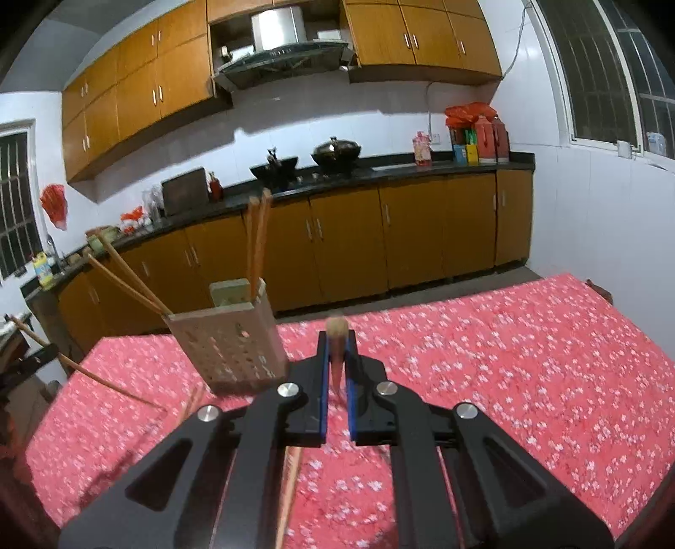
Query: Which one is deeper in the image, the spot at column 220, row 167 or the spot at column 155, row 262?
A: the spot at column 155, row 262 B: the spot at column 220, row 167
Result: B
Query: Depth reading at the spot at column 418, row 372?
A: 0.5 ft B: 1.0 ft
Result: B
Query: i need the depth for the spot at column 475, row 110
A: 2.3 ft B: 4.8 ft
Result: B
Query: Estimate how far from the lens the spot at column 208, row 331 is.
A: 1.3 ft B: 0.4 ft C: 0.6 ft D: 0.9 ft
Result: D
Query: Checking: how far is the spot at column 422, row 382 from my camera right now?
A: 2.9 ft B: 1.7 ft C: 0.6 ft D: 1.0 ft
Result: D
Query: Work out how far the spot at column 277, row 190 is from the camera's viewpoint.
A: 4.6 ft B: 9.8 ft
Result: A
